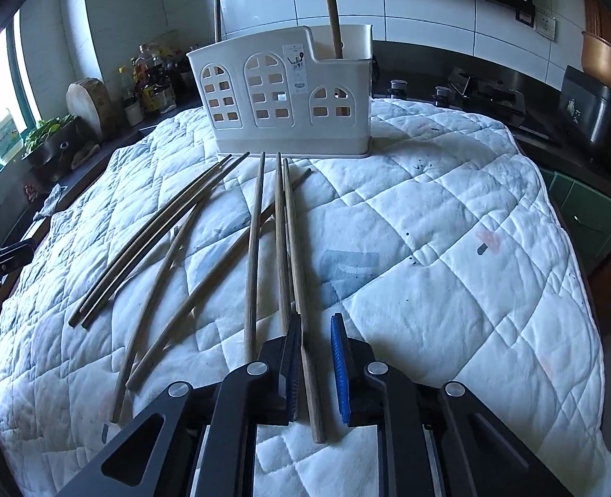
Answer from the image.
(1) In this picture, how far from the camera is the white utensil holder at pixel [289, 95], in mm?
Solution: 216
(2) For this photo, is point [422, 302] or point [391, 400] closer to the camera?
Solution: point [391, 400]
(3) What's the spatial distance between point [501, 109] and the white utensil holder at pixel [289, 95], in mm?
Solution: 617
(4) Which is further off, point [442, 78] or point [194, 281]?
Solution: point [442, 78]
